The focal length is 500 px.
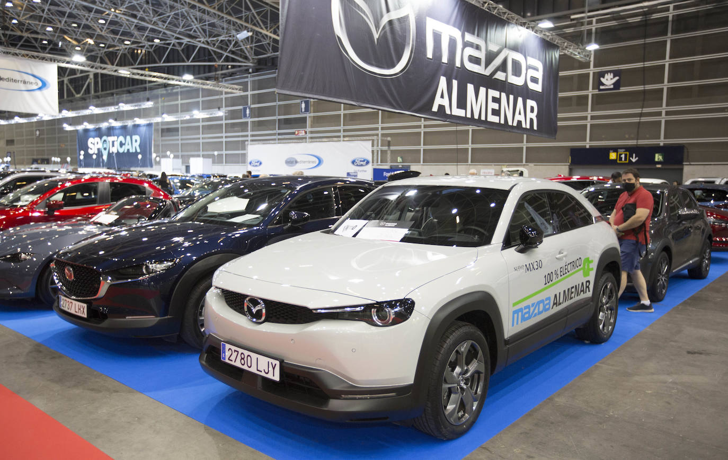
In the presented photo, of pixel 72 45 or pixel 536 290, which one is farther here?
pixel 72 45

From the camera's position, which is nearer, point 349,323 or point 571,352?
point 349,323

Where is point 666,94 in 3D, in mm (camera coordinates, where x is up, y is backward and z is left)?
(4955, -18234, -11039)

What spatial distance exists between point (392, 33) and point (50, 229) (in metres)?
5.15

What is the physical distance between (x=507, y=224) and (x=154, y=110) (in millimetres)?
39394

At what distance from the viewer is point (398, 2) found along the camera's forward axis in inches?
287

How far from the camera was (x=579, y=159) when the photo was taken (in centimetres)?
1969

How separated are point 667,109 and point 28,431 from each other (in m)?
20.9

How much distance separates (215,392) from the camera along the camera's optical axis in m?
3.52

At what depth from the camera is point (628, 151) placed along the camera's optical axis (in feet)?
60.8

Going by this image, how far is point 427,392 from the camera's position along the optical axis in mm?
2590

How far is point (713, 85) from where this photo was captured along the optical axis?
17.4 meters

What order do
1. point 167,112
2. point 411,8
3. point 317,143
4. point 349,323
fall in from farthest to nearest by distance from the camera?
1. point 167,112
2. point 317,143
3. point 411,8
4. point 349,323

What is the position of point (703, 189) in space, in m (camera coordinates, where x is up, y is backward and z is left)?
(0.89, -11.14, -7.56)

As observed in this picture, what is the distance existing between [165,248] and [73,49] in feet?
99.5

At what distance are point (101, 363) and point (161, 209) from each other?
11.4 feet

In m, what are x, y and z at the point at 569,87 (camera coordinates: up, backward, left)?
(5.80, -20.39, -8.37)

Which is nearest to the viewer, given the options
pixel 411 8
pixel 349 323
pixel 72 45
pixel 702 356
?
pixel 349 323

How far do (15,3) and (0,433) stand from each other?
25732mm

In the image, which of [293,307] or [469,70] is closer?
[293,307]

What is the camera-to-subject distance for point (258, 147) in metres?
20.5

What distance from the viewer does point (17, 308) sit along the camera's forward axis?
5.60 meters

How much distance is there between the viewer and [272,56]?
1160 inches
